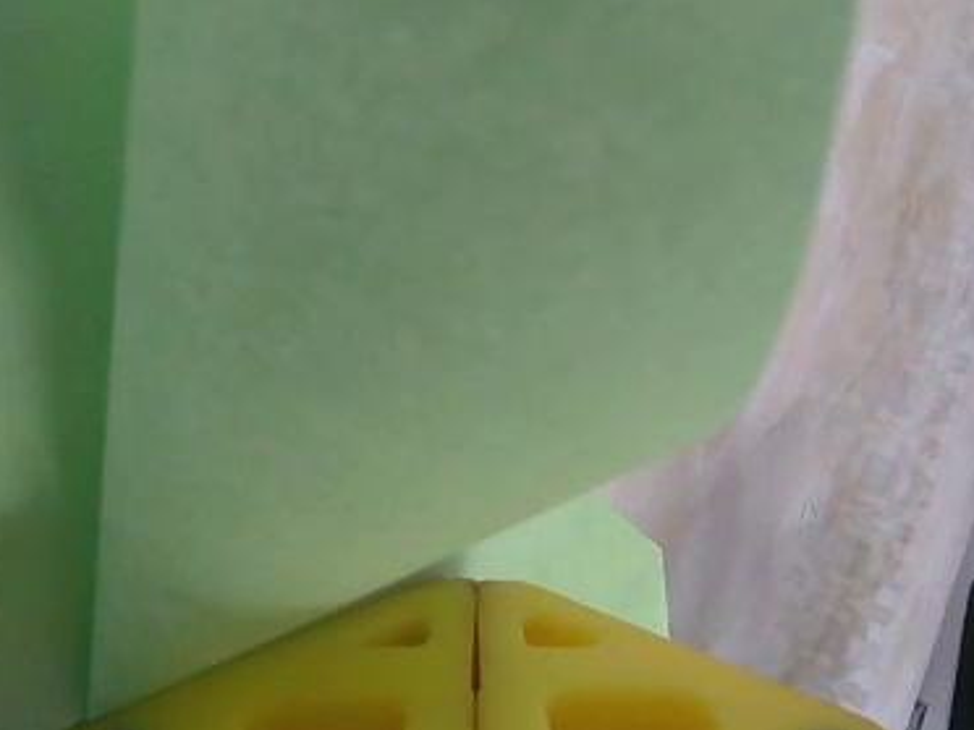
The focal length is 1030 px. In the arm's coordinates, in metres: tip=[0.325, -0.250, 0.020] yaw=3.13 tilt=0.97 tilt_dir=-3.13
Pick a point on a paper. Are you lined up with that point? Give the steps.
Paper: at (422, 231)
Going straight down, the gripper lands at: (419, 601)
Offset right in the picture ≈ -0.009 m
Offset up in the picture ≈ 0.043 m
Picture right, in the arm's axes = (cos(yaw), sin(yaw)) = (cos(3.13), sin(3.13)) = (-1.000, 0.012)
Picture up, in the arm's axes = (-sin(yaw), cos(yaw)) = (-0.012, -1.000)
Move = offset right · picture right + offset up · picture up = -0.009 · (-1.000, 0.012) + 0.043 · (-0.012, -1.000) = (0.008, -0.043) m
New position = tip + move = (0.325, -0.250) + (0.008, -0.043) = (0.333, -0.293) m
Distance to move = √(0.008² + (-0.043)²) = 0.044 m
Lined up (within 0.02 m)? 0.044 ≥ 0.02, so no
